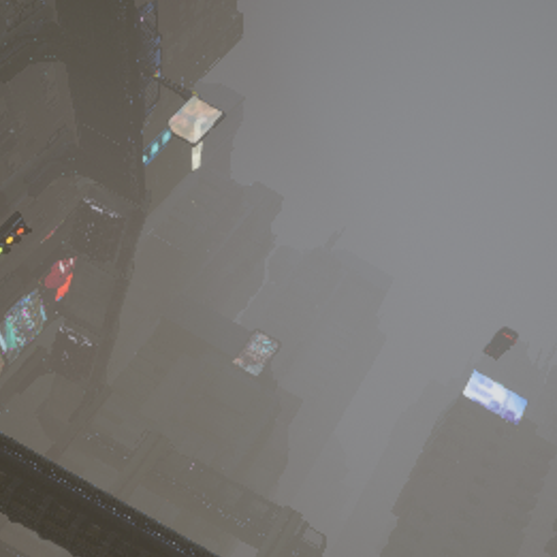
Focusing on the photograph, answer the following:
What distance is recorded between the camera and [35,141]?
2741 inches

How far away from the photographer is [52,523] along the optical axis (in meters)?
25.1

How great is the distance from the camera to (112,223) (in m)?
61.6

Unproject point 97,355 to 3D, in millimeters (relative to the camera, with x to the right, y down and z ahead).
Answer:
(-17431, 8294, 70251)

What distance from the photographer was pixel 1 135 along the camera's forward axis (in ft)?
212

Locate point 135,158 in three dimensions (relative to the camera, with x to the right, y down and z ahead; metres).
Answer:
(-10.47, -8.41, 57.33)

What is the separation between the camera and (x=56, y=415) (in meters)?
75.6

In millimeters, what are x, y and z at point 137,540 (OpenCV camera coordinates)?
(-5138, 9827, 24789)

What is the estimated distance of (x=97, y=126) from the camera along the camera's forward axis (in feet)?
184

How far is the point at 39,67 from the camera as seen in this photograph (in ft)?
213

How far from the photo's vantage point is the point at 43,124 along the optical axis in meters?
69.2

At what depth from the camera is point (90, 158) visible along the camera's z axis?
58.7 meters
